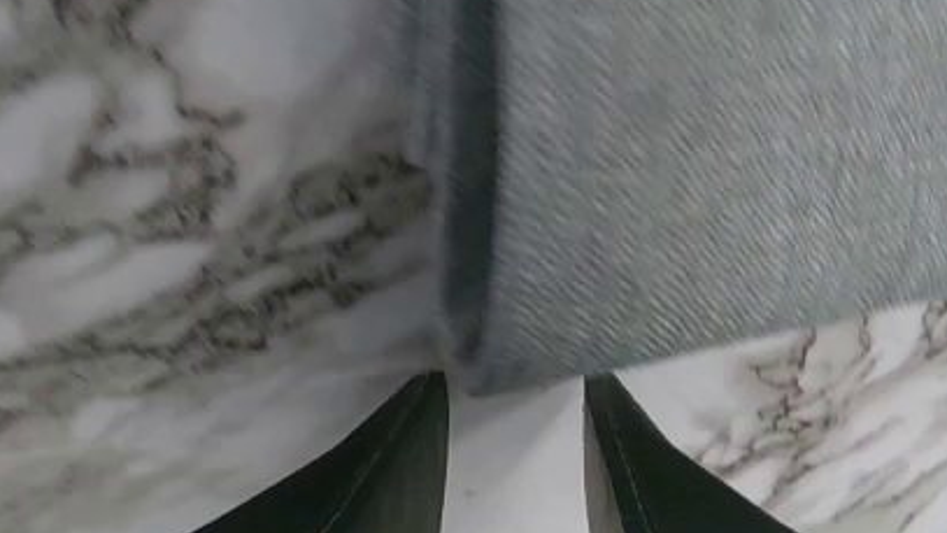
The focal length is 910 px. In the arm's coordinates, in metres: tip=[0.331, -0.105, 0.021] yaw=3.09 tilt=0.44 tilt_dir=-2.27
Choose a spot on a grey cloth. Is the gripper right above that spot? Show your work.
Grey cloth: pixel (820, 12)
Going straight down, the gripper lands at: (496, 368)
Offset right in the picture ≈ 0.044 m
Offset up in the picture ≈ 0.059 m
Picture right, in the arm's axes = (cos(yaw), sin(yaw)) = (cos(3.09), sin(3.09)) = (-0.999, 0.052)
Picture up, in the arm's axes = (-sin(yaw), cos(yaw)) = (-0.052, -0.999)
Move = offset right * picture right + offset up * picture up = 0.044 * (-0.999, 0.052) + 0.059 * (-0.052, -0.999) = (-0.047, -0.057) m
Goal = tip + move = (0.331, -0.105) + (-0.047, -0.057) = (0.284, -0.162) m
Length of the move = sqrt((-0.047)^2 + (-0.057)^2) = 0.074 m
Lined up (within 0.02 m)? 0.074 >= 0.02, so no
